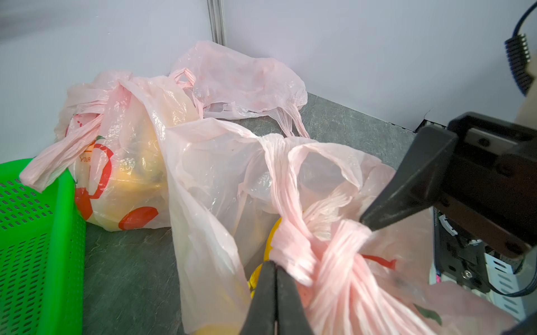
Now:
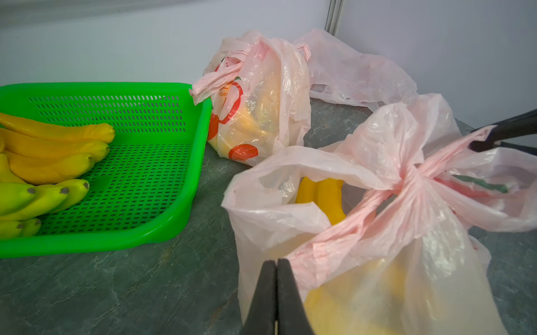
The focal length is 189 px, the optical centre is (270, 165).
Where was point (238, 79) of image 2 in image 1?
[100, 138]
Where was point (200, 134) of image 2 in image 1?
[59, 228]
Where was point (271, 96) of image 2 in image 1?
[150, 147]
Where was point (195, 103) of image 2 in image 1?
[40, 190]
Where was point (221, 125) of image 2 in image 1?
[93, 200]
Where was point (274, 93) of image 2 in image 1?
[153, 143]
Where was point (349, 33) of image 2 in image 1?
[237, 40]
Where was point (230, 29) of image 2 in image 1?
[89, 60]
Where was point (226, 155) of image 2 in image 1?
[117, 228]
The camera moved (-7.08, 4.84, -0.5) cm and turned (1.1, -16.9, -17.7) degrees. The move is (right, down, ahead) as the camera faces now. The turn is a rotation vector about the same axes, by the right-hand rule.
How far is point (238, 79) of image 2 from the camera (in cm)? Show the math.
Same point in image 1: (100, 138)
Lens distortion: small
With the camera's turn undone = (100, 138) rotated by (-1.1, 16.9, 17.7) degrees = (193, 112)
Shift in x = 193 - 238 = -45 px
Pixels from centre = 193 - 270 = -77 px
Depth = (focal length * move right - pixels from centre * move ahead) / shift = (189 * (-7.08) - (-77) * (-0.5)) / (-45) = (-1338.12 - 38.5) / (-45) = -1376.62 / (-45) = 30.6 cm
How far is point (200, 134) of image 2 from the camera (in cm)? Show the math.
Same point in image 1: (59, 228)
Lens distortion: small
With the camera's turn undone = (59, 228) rotated by (-1.1, 16.9, 17.7) degrees = (148, 172)
Shift in x = 148 - 200 = -52 px
Pixels from centre = 148 - 270 = -122 px
Depth = (focal length * move right - pixels from centre * move ahead) / shift = (189 * (-7.08) - (-122) * (-0.5)) / (-52) = (-1338.12 - 61) / (-52) = -1399.12 / (-52) = 26.9 cm
